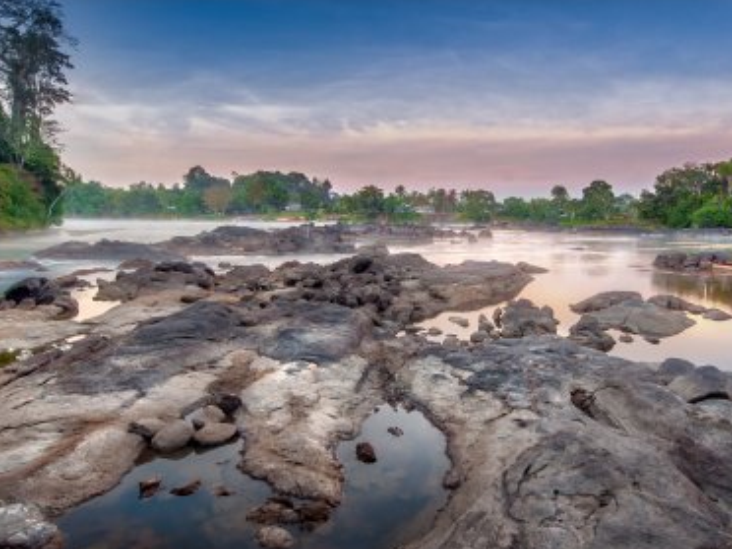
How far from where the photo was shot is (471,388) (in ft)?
36.4

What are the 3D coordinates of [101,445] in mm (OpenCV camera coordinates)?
(-4003, 2653, 8949)

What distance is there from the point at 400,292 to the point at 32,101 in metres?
72.4

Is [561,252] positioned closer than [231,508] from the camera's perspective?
No

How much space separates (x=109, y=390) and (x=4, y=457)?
2545 millimetres

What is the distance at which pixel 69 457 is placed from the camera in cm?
853

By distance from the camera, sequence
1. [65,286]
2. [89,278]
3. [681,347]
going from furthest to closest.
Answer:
[89,278] > [65,286] > [681,347]

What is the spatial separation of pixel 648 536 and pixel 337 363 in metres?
8.64

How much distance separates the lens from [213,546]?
6.64m

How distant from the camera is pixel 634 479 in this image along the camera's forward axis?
19.8 feet

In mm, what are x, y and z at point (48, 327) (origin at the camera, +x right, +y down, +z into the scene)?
(-9552, 1670, 18086)

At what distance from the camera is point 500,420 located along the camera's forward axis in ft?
31.2

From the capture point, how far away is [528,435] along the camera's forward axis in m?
8.40

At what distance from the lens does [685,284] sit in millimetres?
29805

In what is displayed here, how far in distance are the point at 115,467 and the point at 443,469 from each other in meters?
4.90

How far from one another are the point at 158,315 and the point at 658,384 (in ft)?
49.9

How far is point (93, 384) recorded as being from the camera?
11.2 meters

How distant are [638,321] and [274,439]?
46.0 ft

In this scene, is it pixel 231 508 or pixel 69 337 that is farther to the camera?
pixel 69 337

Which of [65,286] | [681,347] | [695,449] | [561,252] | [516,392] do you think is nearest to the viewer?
[695,449]

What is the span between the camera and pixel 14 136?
72.1 metres

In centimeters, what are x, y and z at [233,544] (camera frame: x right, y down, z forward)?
(-153, 319, 665)

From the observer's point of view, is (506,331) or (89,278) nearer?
(506,331)
